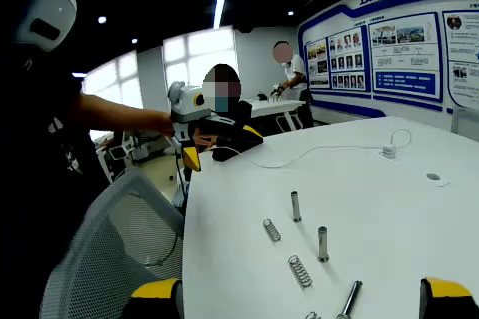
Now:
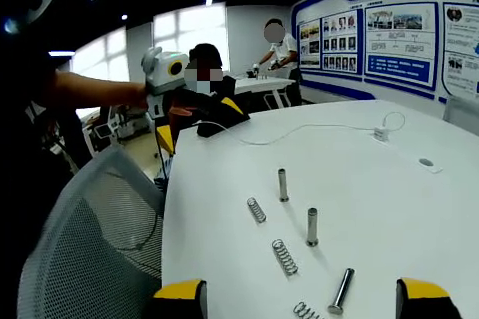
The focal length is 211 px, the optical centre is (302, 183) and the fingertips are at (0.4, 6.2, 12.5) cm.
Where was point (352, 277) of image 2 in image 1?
[359, 288]
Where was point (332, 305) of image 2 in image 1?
[341, 314]
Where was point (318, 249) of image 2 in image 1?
[329, 264]
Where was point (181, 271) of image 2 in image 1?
[201, 285]
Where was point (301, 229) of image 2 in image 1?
[313, 246]
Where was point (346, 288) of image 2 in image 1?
[354, 299]
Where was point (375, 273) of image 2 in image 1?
[383, 284]
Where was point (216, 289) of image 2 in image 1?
[231, 303]
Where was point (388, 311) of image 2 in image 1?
[396, 317]
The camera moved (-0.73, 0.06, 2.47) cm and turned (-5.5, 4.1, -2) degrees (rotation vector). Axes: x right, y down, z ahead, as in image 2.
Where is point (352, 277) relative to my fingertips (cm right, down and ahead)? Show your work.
In image 1: (359, 288)
Lens distortion: too large to triangulate
Depth ≈ 22.6 cm
Right of the camera ≈ 5.8 cm
Down from the camera ≈ 11.0 cm
From the fingertips = (right, down, depth) − fingertips = (5.8, 11.0, 22.6) − (0.4, 6.2, 12.5) = (5.4, 4.8, 10.1) cm
Between the fingers? no
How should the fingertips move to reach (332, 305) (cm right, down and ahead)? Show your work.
In image 1: (341, 314)
Lens distortion: too large to triangulate
Depth ≈ 19.0 cm
Right of the camera ≈ 3.1 cm
Down from the camera ≈ 12.6 cm
From the fingertips = (right, down, depth) − fingertips = (3.1, 12.6, 19.0) − (0.4, 6.2, 12.5) = (2.7, 6.4, 6.5) cm
Between the fingers? no
